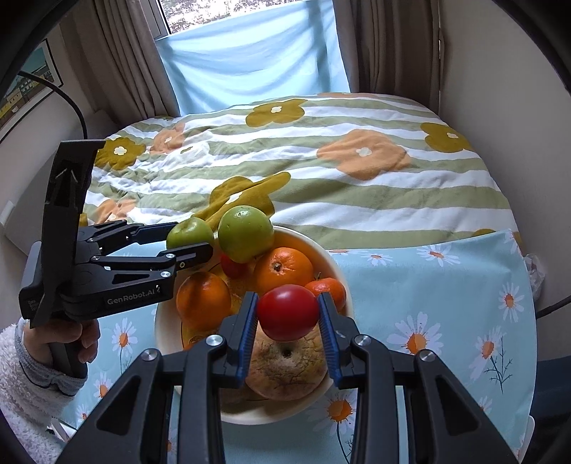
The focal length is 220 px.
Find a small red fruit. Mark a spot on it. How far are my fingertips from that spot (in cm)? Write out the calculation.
Where the fingertips would meet: pixel (288, 304), depth ≈ 12.9 cm
Small red fruit: pixel (232, 266), depth ≈ 22.7 cm
Forward = object depth − fingertip depth = 22.7 − 12.9 = 9.8 cm
Right of the fingertips ≈ -5.8 cm
Down from the fingertips ≈ -1.3 cm
Total distance = √(forward² + right² + down²) = √(9.8² + (-5.8)² + (-1.3)²) = 11.5 cm
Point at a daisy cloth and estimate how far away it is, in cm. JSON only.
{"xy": [428, 286], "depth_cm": 20.1}
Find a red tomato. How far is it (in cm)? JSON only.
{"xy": [289, 312], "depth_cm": 10.4}
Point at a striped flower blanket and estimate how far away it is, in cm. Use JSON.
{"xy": [357, 178], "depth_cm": 54.3}
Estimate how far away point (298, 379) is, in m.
0.127
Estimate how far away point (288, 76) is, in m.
1.048
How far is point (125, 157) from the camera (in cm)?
84.9
